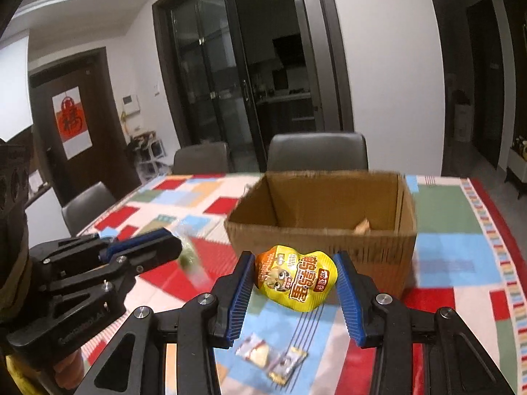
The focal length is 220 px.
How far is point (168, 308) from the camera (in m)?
0.332
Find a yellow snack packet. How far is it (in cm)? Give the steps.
Location: (293, 279)
Endpoints: (256, 273), (333, 285)
Span in pixels = sqrt((333 - 256)**2 + (285 - 273)**2) = 78 px
Real span ~ 4.1 cm
Distance = focal length * real span / span in pixels = 220 * 4.1 / 78 = 11.6 cm
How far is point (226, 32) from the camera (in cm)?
132.2
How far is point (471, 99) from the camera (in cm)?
227.2
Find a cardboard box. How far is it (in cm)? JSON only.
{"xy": [308, 212], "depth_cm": 40.3}
